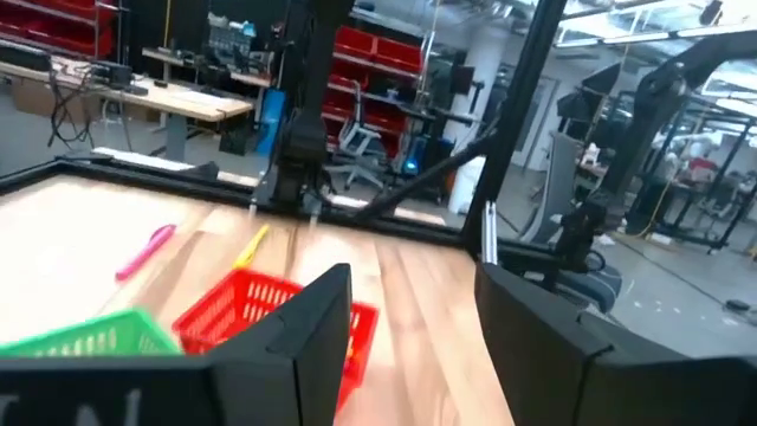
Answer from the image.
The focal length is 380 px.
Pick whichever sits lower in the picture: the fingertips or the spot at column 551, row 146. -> The fingertips are lower in the picture.
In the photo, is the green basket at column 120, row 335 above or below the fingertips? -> The green basket at column 120, row 335 appears below the fingertips in the photo.
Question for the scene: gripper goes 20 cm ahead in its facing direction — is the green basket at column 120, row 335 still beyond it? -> No
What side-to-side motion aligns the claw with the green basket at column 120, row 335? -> 20.9 cm left to line up with the green basket at column 120, row 335.
